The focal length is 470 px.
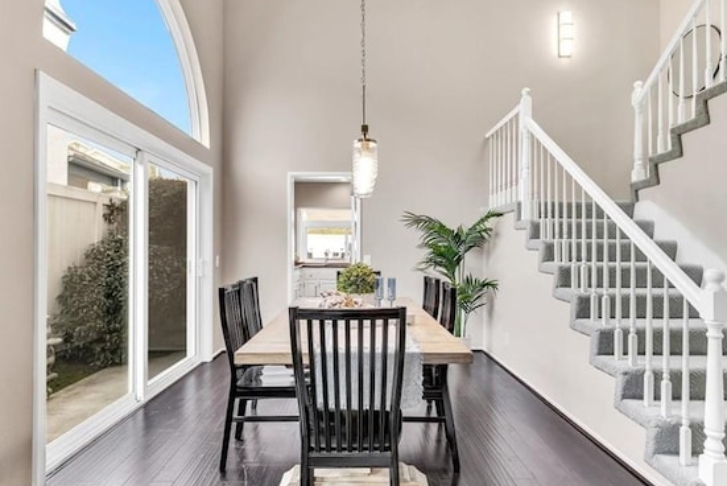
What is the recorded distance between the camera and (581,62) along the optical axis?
5562 mm

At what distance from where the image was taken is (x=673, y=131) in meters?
3.72

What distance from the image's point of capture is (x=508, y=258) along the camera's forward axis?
4612 millimetres

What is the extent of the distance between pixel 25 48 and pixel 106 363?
6.88ft

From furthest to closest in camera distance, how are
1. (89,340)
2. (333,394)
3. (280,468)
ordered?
(89,340) → (280,468) → (333,394)

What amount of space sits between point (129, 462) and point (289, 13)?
16.0ft

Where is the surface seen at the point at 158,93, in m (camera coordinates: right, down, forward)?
(-1.81, -1.33, 4.19)

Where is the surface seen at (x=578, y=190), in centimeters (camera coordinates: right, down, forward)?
(250, -61, 553)

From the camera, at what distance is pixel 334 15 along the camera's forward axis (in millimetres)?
5537

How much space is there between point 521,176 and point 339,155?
2.14m

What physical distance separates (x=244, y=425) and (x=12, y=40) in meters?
2.56

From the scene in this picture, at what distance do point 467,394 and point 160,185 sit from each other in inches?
125

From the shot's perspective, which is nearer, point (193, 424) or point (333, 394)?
point (333, 394)

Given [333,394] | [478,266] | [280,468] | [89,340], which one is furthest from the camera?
[478,266]

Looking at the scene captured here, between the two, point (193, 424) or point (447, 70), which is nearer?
point (193, 424)

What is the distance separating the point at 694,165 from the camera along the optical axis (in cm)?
357

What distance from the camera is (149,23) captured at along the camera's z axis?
402 cm

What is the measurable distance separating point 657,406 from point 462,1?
4783 mm

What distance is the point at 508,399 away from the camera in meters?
3.81

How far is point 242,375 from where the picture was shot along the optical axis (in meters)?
2.85

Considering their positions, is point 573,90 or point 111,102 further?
point 573,90

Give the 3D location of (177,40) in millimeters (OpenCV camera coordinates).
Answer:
(-1780, -1937, 4524)

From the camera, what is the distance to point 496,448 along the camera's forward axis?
290cm
